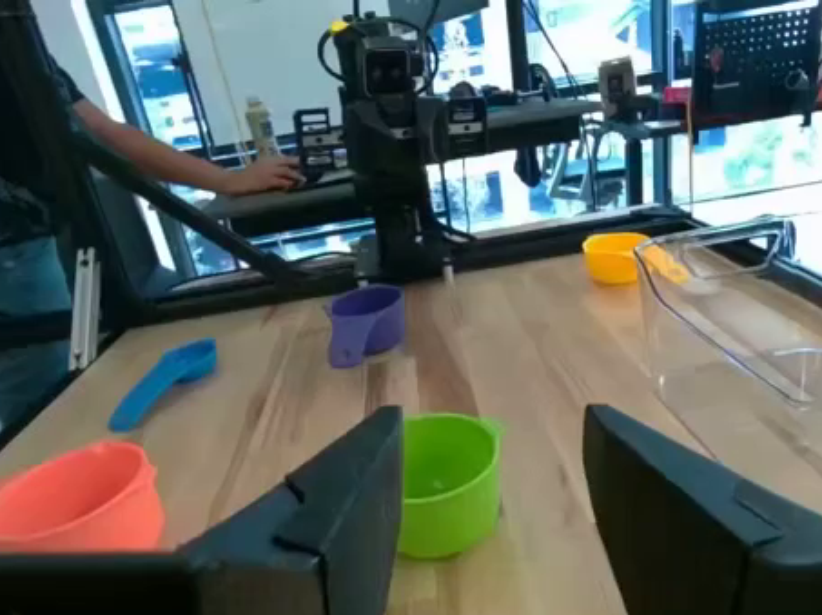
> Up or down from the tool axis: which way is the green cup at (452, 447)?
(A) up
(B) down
B
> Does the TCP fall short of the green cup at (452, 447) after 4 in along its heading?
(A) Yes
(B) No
A
